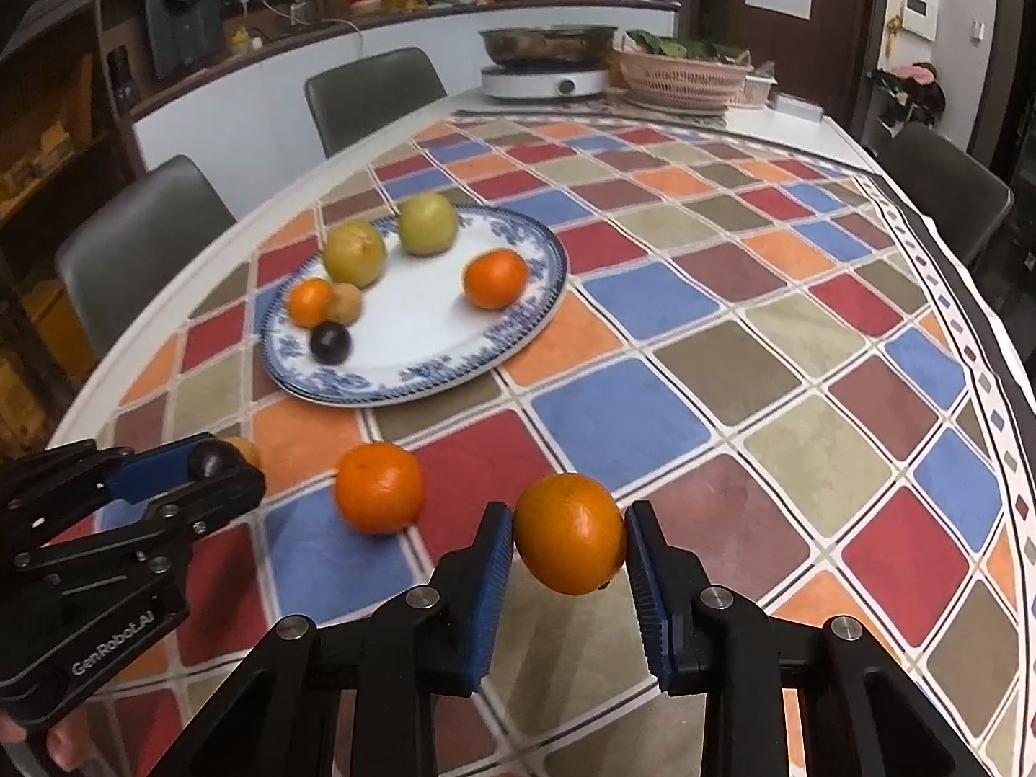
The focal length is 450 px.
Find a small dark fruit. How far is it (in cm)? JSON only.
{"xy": [331, 343], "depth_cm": 22.7}
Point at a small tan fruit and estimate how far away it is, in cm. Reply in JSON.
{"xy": [347, 297], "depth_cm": 25.0}
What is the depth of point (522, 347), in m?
0.250
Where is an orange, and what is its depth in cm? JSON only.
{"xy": [567, 522], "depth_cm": 10.1}
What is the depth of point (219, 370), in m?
0.245
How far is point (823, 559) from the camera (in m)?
0.164
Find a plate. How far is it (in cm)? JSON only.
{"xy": [419, 336], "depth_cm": 25.3}
